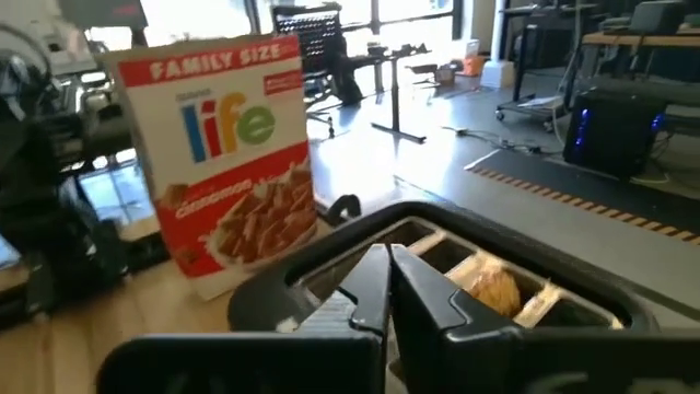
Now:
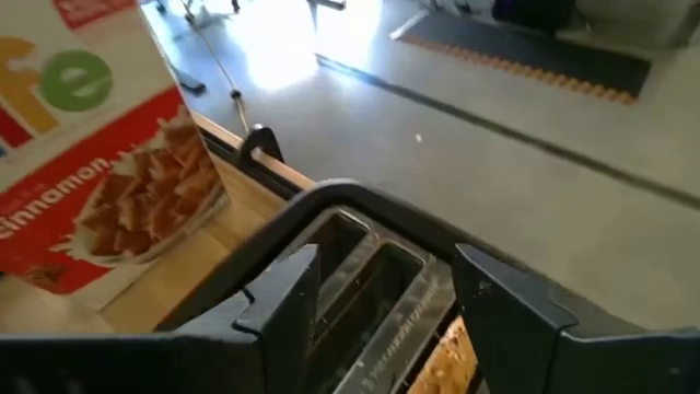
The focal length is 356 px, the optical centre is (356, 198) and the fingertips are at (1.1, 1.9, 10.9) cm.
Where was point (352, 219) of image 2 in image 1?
[421, 225]
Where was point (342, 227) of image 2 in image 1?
[413, 231]
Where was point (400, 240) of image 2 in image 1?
[457, 238]
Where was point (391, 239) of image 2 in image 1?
[449, 237]
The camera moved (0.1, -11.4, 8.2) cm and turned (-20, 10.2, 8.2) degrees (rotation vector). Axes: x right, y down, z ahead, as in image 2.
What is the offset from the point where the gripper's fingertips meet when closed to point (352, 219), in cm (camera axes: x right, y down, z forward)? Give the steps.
Match in image 1: (421, 225)
Lens distortion: small
Without the rotation = (421, 225) rotated by (20, -10.2, -8.2) degrees = (352, 94)
Shift in y = 94 − 219 = -125 px
Pixels from centre = 94 − 198 = -104 px
Depth = (focal length × move down − pixels from centre × move ahead) ÷ shift = (356 × (-11.4) − (-104) × 8.2) ÷ (-125) = (-4058.4 − (-852.8)) ÷ (-125) = -3205.6 ÷ (-125) = 25.6 cm
Right of the camera = (x − centre x) × depth ÷ focal length = (352 − 356) × 25.6 ÷ 356 = -0.3 cm
Down from the camera = (y − centre y) × depth ÷ focal length = (219 − 198) × 25.6 ÷ 356 = 1.5 cm
From the fingertips = (right, down, depth) − fingertips = (-0.3, 1.5, 25.6) − (1.1, 1.9, 10.9) = (-1.4, -0.4, 14.7) cm
Between the fingers? no
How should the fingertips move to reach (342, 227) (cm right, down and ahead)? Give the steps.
Match in image 1: (413, 231)
Lens distortion: small
Without the rotation = (413, 231) rotated by (20, -10.2, -8.2) degrees = (345, 101)
Shift in y = 101 − 227 = -126 px
Pixels from centre = 101 − 198 = -97 px
Depth = (focal length × move down − pixels from centre × move ahead) ÷ shift = (356 × (-11.4) − (-97) × 8.2) ÷ (-126) = (-4058.4 − (-795.4)) ÷ (-126) = -3263 ÷ (-126) = 25.9 cm
Right of the camera = (x − centre x) × depth ÷ focal length = (342 − 356) × 25.9 ÷ 356 = -1.0 cm
Down from the camera = (y − centre y) × depth ÷ focal length = (227 − 198) × 25.9 ÷ 356 = 2.1 cm
From the fingertips = (right, down, depth) − fingertips = (-1.0, 2.1, 25.9) − (1.1, 1.9, 10.9) = (-2.1, 0.2, 15.0) cm
Between the fingers? no
